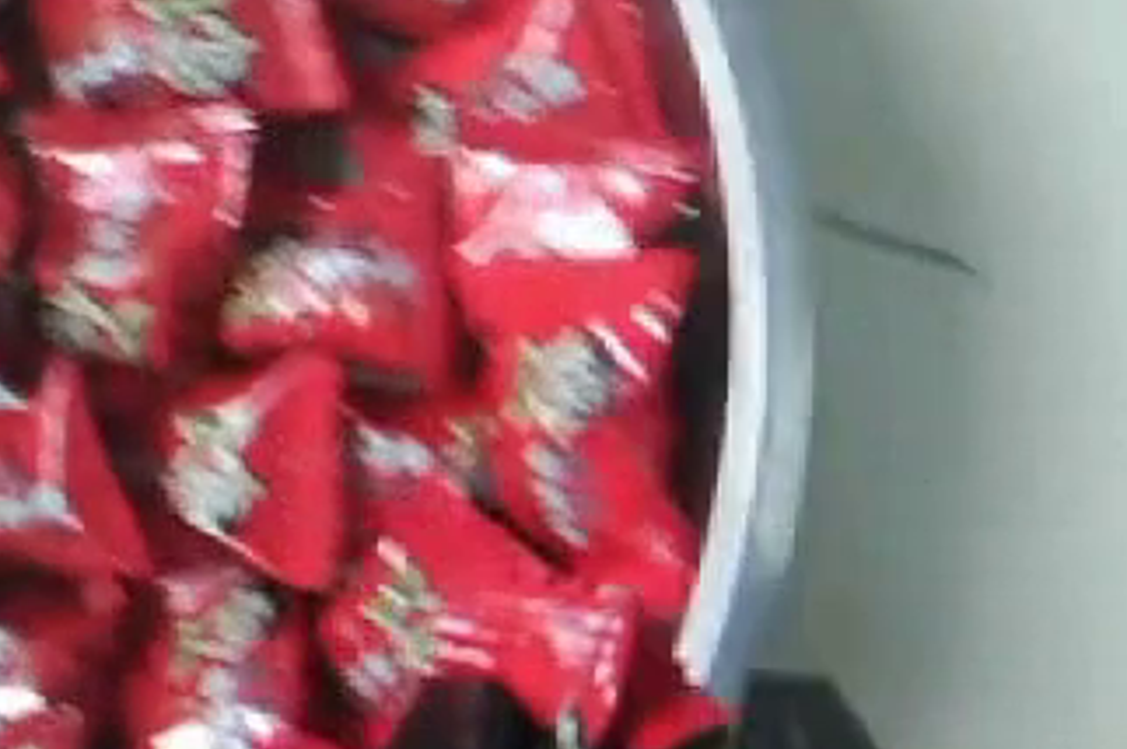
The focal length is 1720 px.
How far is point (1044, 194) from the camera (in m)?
0.22
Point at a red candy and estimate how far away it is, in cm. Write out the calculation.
Location: (141, 187)
Edges: (140, 113), (140, 365)
Size in the image = 365 - 113 = 252 px
Actual size: about 3.1 cm
Distance = focal length * actual size / size in the image = 1720 * 3.1 / 252 = 21.2 cm
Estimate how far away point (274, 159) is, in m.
0.22
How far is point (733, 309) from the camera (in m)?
0.19
